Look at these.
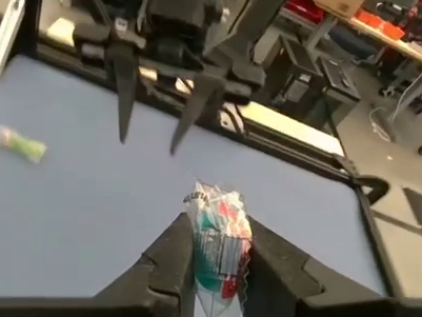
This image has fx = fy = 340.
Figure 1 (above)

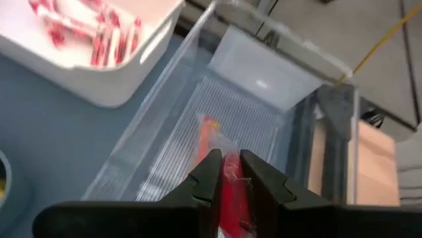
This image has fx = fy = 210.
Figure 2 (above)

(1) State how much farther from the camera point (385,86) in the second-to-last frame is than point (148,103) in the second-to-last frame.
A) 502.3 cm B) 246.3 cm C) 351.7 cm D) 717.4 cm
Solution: C)
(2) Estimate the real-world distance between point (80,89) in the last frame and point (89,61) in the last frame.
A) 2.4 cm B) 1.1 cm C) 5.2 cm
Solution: C)
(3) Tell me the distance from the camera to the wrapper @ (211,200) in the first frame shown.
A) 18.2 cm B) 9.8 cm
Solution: B)
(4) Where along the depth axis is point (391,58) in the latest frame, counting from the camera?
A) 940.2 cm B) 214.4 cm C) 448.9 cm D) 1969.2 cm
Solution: B)
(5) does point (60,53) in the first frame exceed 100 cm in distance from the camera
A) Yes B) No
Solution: B)
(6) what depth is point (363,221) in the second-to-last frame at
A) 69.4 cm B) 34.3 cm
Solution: A)
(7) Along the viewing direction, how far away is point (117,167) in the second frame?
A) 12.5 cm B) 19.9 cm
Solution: B)
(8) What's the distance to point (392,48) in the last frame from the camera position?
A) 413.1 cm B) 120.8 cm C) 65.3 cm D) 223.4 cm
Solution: D)
